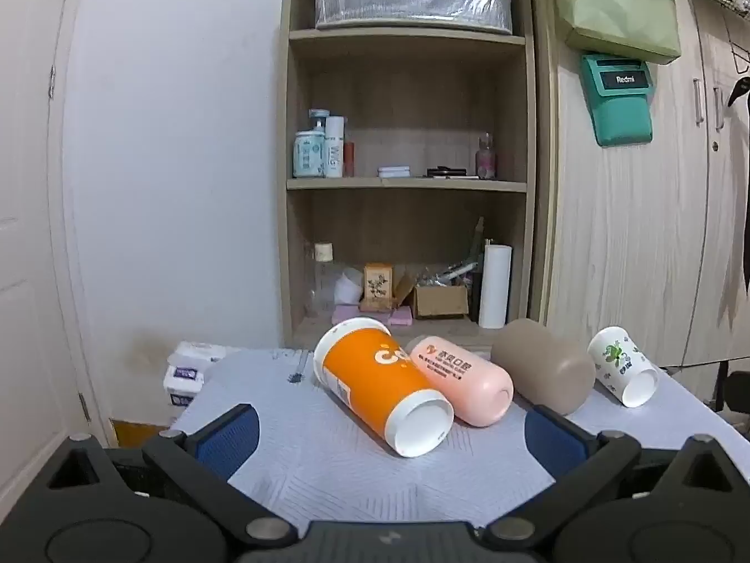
point-to-point distance the orange cup at [359, 360]–the white floral cup at [625, 370]: 278 millimetres
required jaw opening for the orange cup at [359, 360]: 67 millimetres
range to the white floral cup at [625, 370]: 384 millimetres
the wardrobe at [640, 229] depth (from camera): 688 millimetres
